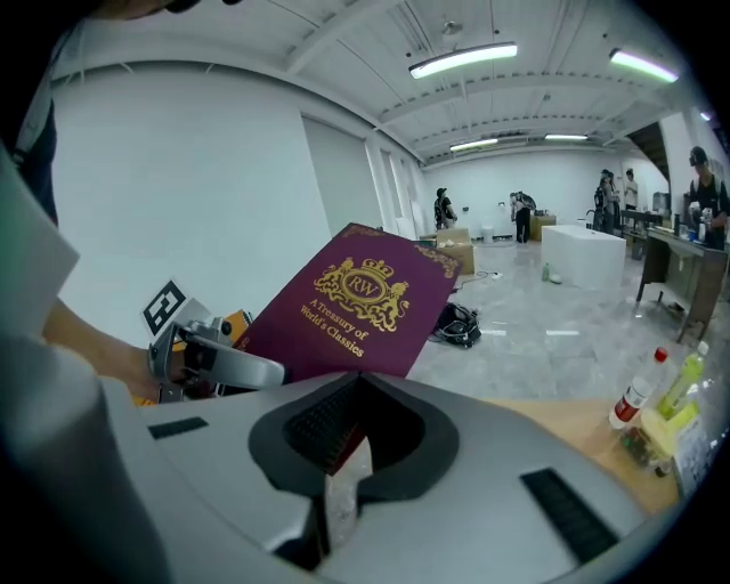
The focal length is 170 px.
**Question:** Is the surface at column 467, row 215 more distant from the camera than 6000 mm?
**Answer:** Nope

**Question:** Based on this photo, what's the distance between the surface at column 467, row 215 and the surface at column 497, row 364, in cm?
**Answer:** About 512.5 cm

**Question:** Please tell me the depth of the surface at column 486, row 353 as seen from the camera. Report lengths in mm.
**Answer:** About 927 mm

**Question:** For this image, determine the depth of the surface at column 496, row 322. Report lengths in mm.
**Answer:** About 1160 mm

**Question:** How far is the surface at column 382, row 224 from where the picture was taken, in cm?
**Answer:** About 298.4 cm

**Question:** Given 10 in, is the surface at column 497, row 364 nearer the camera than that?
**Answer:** Nope

